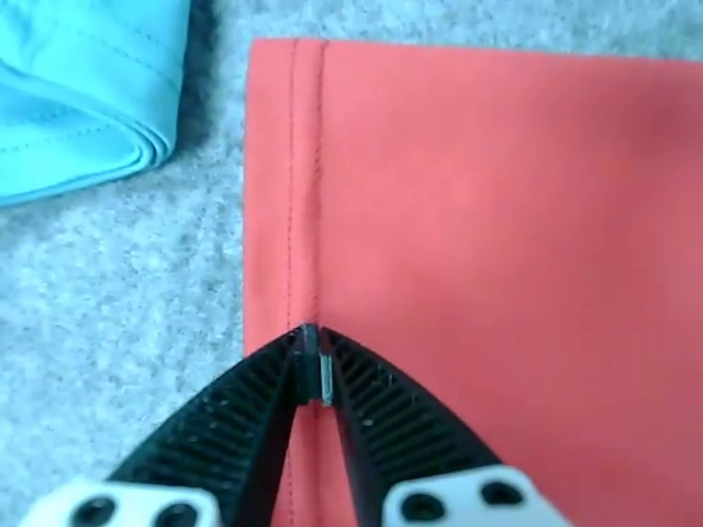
Question: Is the red shirt near x=494, y=220 more than 20 cm from where the picture was taken? (yes/no)
Answer: No.

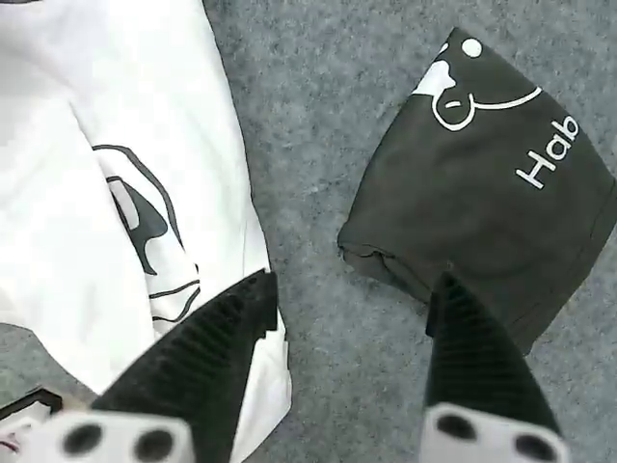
Question: Is point x=192, y=378 more than 6 cm from where the picture was taken? (yes/no)
Answer: Yes.

